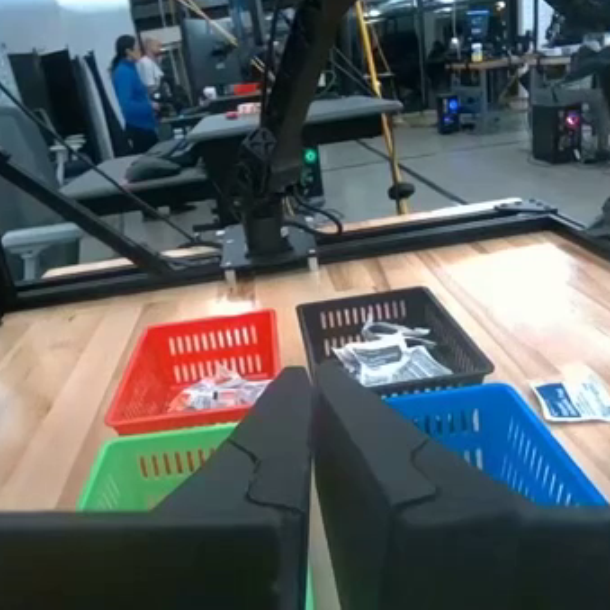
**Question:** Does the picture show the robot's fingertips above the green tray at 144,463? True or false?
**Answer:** True.

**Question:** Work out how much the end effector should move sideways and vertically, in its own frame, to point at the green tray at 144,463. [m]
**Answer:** Shift 0.077 metres left and 0.159 metres down.

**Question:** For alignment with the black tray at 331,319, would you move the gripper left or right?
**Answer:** Easy: right.

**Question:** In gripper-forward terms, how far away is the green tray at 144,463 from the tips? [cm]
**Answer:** I'd say 18.6 centimetres.

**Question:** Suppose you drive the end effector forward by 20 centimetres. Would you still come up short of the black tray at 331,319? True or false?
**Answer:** True

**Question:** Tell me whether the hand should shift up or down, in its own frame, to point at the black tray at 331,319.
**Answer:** It's down.

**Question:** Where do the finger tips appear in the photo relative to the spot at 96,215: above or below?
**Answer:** In the photo, the finger tips are below the spot at 96,215.

